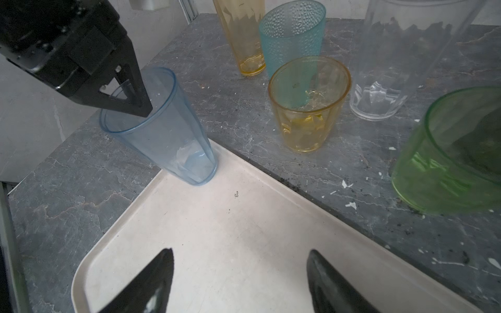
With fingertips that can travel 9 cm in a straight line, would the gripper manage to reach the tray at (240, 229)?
no
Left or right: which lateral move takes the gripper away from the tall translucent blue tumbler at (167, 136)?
right
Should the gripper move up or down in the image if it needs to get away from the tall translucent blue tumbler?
down
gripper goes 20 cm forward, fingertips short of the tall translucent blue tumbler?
no
